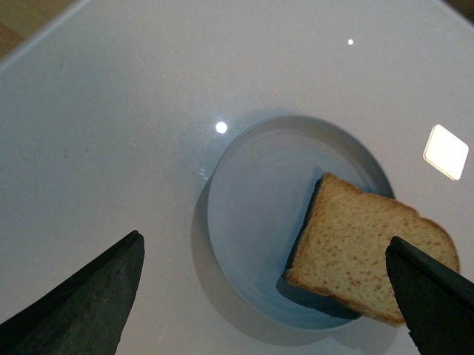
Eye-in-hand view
1. Down or up in the picture: which way must the bread go to end up at the plate at pixel (267,173)?
a. up
b. down
a
2. Is advancing the gripper 8 cm enough to take its fingertips past the plate at pixel (267,173)?
a. Yes
b. No
b
3. Quick one: left or right to line the gripper up with the plate at pixel (267,173)?
a. right
b. left
a
4. To sit in the horizontal centre of the image, should the bread move right or left?
a. left
b. right
a
